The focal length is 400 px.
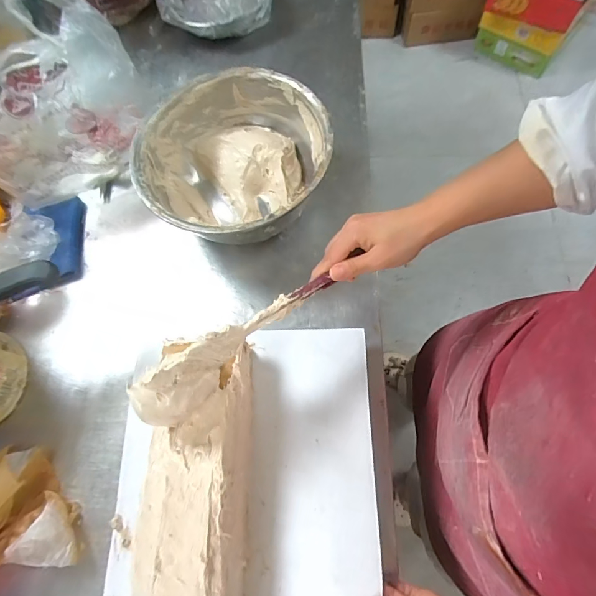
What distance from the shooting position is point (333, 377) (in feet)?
1.57

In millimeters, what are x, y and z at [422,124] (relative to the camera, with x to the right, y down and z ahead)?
(453, -632, 1444)

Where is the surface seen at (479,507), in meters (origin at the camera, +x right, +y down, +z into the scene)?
(0.164, 0.190, 0.359)

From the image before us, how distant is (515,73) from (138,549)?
6.027 feet

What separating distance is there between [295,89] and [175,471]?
1.623 feet

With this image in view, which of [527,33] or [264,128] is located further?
[527,33]

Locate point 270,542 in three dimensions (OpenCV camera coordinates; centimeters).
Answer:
(-2.9, 25.7, 41.8)

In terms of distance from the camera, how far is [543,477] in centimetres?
28.7

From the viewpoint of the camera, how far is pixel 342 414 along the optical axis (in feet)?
1.51

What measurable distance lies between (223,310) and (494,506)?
1.237ft

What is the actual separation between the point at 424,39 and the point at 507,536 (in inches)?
67.81

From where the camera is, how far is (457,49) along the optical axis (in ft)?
5.03

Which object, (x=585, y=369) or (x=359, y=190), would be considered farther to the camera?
(x=359, y=190)

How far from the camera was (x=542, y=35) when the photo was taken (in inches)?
53.10

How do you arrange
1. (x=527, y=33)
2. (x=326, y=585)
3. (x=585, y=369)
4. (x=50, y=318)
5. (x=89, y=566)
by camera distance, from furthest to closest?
(x=527, y=33), (x=50, y=318), (x=89, y=566), (x=326, y=585), (x=585, y=369)

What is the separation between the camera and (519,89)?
1464 millimetres

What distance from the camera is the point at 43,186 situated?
54.9cm

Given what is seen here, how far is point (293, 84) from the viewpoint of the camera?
1.784ft

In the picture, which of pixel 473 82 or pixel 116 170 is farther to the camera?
pixel 473 82

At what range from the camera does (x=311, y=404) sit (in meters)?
0.47

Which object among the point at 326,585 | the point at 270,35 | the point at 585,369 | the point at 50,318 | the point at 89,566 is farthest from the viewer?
the point at 270,35

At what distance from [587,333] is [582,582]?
0.489 ft

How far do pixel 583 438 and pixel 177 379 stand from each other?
31.7cm
